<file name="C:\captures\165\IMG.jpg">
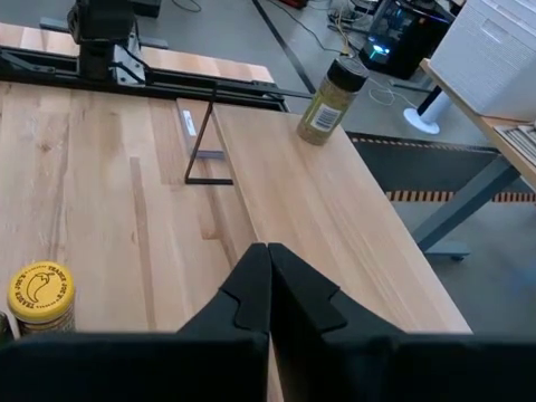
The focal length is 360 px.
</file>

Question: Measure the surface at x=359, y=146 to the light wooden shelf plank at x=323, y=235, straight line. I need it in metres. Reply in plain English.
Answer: 2.17 m or so.

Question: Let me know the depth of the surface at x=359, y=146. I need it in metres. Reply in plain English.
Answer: Depth: 2.45 m.

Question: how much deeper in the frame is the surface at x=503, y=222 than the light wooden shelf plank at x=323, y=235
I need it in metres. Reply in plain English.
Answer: Roughly 2.11 m farther from the camera.

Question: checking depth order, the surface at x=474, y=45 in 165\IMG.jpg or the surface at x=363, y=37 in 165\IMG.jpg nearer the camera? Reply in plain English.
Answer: That would be the surface at x=474, y=45 in 165\IMG.jpg.

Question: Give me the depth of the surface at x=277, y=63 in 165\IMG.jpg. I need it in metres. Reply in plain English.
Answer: Looks like 2.81 m.

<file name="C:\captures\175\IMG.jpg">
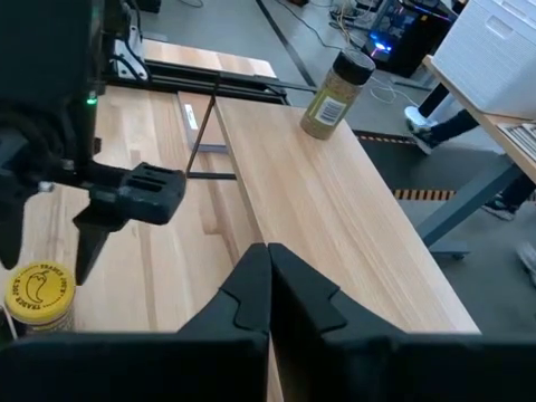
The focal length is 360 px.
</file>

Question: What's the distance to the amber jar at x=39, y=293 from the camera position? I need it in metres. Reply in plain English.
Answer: Estimated at 0.27 m.

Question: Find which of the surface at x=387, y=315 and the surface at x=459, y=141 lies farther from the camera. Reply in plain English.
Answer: The surface at x=459, y=141 is the farther one.

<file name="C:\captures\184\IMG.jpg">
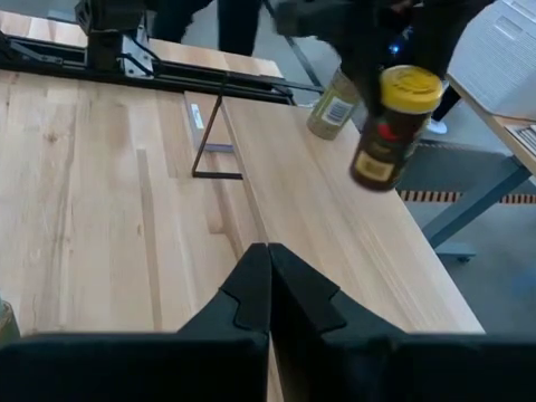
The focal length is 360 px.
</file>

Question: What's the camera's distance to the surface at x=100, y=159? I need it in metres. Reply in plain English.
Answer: I'd say 0.51 m.

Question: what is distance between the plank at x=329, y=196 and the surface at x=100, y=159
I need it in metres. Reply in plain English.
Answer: That's roughly 0.33 m.

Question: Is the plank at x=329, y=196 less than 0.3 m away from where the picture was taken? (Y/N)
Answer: N

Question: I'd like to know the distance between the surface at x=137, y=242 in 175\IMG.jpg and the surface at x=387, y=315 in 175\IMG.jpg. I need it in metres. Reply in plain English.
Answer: Around 0.30 m.

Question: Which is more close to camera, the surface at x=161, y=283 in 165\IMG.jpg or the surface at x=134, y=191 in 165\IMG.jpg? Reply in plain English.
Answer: It looks like the surface at x=161, y=283 in 165\IMG.jpg is nearer.

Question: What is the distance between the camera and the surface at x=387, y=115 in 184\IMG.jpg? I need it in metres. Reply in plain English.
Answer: I'd estimate 0.31 m.

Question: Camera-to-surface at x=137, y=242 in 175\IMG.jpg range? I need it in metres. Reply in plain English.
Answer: Somewhere near 0.45 m.

